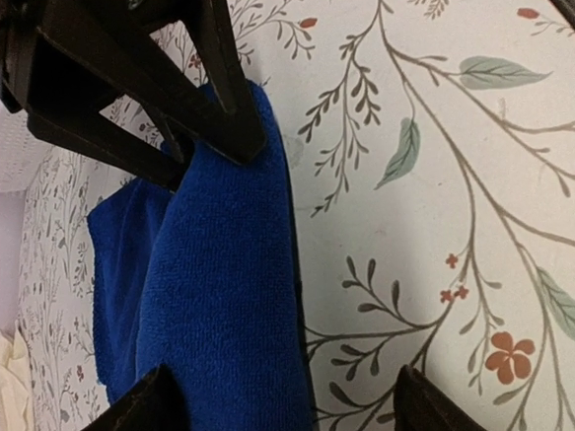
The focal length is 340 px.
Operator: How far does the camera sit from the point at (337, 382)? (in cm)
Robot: About 11.0 cm
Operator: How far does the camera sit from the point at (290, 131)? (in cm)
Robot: About 14.5 cm
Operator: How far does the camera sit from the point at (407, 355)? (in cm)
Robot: About 9.8 cm
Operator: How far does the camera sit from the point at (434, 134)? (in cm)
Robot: About 10.7 cm
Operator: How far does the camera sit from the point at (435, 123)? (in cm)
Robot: About 10.7 cm
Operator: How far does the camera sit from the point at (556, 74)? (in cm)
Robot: About 8.2 cm
